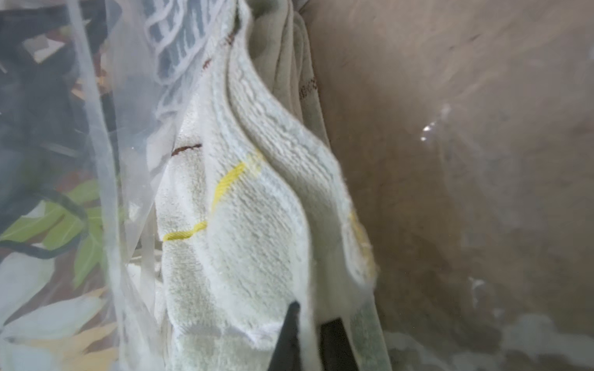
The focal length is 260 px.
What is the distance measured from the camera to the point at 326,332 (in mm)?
82

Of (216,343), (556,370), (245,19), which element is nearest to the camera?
(556,370)

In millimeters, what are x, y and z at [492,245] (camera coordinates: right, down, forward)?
(60, 17, 79)

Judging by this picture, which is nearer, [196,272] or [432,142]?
[432,142]

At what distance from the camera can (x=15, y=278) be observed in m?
0.495

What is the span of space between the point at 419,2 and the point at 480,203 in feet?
0.225

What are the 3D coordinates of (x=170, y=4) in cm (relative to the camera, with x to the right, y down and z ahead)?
(-9.2, -12.4, 18.8)

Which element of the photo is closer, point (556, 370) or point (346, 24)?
point (556, 370)

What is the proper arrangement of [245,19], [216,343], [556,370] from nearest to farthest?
[556,370] → [245,19] → [216,343]

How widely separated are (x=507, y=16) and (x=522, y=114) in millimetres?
27

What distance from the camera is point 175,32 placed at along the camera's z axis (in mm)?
193

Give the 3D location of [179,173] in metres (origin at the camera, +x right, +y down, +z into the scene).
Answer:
(-0.072, -0.007, 0.166)

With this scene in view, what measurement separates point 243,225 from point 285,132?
1.44 inches

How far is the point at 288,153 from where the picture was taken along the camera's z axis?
0.309ft

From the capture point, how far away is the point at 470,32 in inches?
3.05

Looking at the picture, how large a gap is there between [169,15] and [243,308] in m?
0.197

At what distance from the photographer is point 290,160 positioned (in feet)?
0.309

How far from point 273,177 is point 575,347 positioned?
95 mm

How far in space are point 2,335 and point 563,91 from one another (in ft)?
2.425

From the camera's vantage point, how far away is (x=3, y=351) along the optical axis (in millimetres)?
476

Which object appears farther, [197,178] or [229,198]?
[197,178]

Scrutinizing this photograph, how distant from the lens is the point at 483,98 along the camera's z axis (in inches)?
3.02

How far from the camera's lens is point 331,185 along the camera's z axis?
0.290ft
